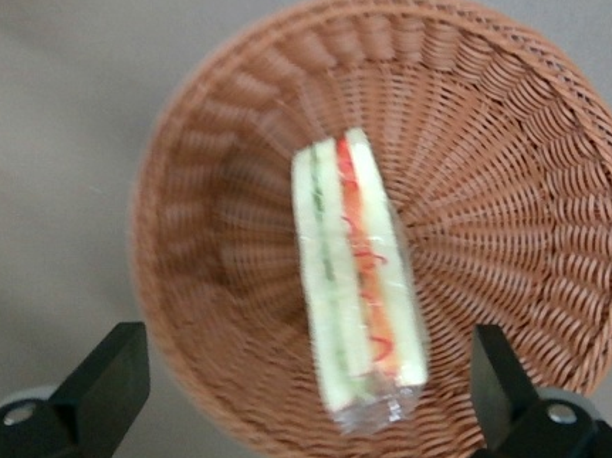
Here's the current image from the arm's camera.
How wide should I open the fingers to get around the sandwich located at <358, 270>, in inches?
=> Close to 2.1 in.
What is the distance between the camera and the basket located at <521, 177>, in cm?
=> Roughly 34.6 cm.
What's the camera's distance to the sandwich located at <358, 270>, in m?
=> It's about 0.276 m away.
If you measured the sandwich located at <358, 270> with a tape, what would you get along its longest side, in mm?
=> About 154 mm.
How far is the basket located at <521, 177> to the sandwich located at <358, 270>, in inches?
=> Just about 5.2 in.
